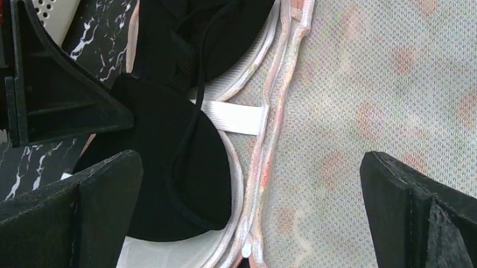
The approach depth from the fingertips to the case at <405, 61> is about 12.1 centimetres.
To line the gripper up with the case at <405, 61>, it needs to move 10.8 centimetres right.
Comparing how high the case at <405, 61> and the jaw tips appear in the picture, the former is higher.
